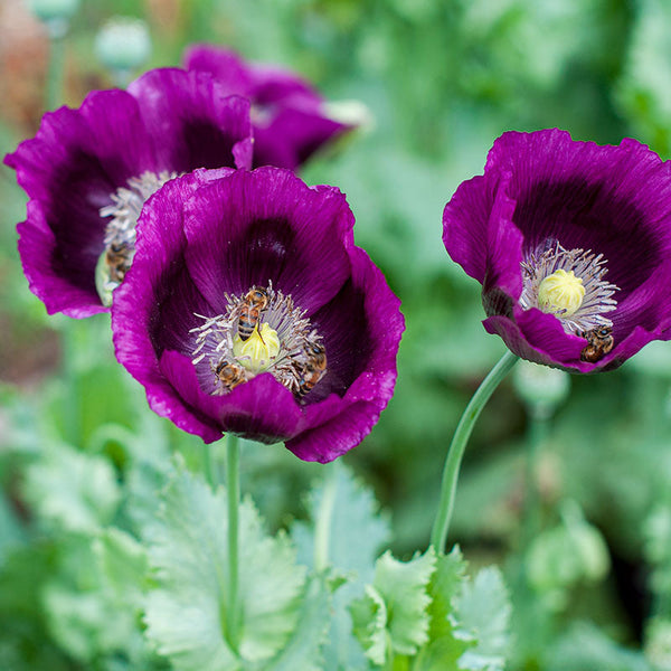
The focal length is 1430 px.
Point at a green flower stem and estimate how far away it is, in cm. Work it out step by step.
Position in the image: (233, 537)
Edges: (230, 434), (235, 651)
Size in pixels = √((235 − 230)² + (651 − 434)²) = 217 px
True size ≈ 5.5 cm
Depth = focal length × true size / size in pixels = 1430 × 5.5 / 217 = 36.2 cm
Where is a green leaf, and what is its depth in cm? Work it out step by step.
Position in the image: (206, 580)
Edges: (179, 469), (244, 665)
Size in pixels = √((244 − 179)² + (665 − 469)²) = 206 px
True size ≈ 5.7 cm
Depth = focal length × true size / size in pixels = 1430 × 5.7 / 206 = 39.6 cm
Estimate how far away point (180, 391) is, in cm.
34.1
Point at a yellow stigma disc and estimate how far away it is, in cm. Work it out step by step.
Position in the image: (257, 349)
Edges: (239, 361), (276, 333)
Size in pixels = √((276 − 239)² + (361 − 333)²) = 46 px
True size ≈ 1.2 cm
Depth = focal length × true size / size in pixels = 1430 × 1.2 / 46 = 37.3 cm
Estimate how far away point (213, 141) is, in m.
0.406
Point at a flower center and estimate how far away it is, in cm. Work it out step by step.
Position in the image: (123, 230)
Edges: (101, 300), (145, 172)
Size in pixels = √((145 − 101)² + (300 − 172)²) = 135 px
True size ≈ 4.0 cm
Depth = focal length × true size / size in pixels = 1430 × 4.0 / 135 = 42.4 cm
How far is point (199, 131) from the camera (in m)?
0.409
